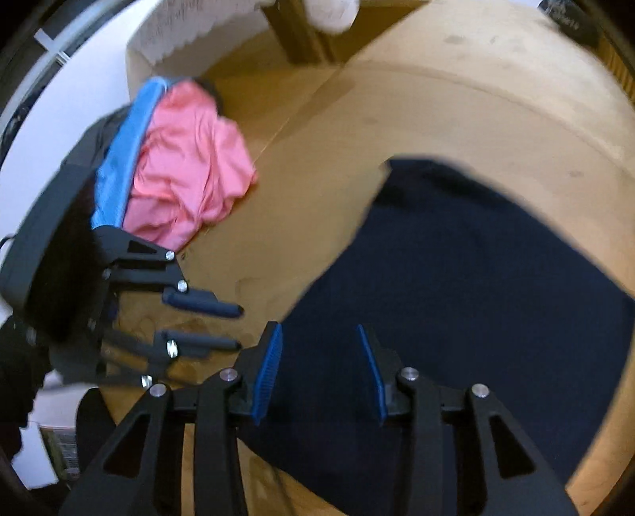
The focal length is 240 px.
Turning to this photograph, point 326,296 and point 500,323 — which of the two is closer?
point 500,323

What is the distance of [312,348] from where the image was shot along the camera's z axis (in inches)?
8.03

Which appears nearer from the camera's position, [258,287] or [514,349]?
[514,349]

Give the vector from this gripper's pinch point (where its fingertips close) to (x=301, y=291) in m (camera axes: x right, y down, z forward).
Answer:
(-0.016, -0.013, 0.099)

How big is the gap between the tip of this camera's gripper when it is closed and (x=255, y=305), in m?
0.13

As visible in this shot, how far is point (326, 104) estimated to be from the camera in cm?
31.1

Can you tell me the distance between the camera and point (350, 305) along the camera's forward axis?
206 mm

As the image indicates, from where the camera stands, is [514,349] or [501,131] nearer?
[514,349]

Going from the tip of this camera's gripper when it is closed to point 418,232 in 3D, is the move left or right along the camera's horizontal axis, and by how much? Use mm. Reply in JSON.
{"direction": "right", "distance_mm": 90}

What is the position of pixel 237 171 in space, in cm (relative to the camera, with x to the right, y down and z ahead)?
(-10.3, -12.2, 28.6)

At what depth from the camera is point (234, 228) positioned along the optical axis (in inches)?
11.12

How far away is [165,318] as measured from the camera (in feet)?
0.90

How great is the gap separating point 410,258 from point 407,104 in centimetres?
22.3

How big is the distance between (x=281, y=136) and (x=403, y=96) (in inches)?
7.32

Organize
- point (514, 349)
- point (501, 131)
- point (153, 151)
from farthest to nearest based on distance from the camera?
point (153, 151) > point (501, 131) > point (514, 349)

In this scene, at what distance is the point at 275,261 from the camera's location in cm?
24.7

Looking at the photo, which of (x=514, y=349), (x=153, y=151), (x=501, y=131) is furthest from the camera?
(x=153, y=151)

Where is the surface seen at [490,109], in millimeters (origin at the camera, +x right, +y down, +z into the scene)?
(234, -213, 219)

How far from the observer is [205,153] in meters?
0.29

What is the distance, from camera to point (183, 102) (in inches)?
12.09

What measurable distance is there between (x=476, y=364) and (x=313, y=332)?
0.14 m

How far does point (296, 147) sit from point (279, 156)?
26 mm

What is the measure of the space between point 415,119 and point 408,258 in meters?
0.19

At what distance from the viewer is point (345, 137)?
0.902 feet

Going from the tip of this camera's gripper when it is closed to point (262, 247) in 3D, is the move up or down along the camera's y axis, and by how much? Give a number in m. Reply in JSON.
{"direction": "up", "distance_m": 0.057}

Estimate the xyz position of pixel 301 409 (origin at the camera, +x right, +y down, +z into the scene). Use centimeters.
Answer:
(-1.4, 12.4, 18.5)

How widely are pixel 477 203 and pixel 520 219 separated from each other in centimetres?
4.8
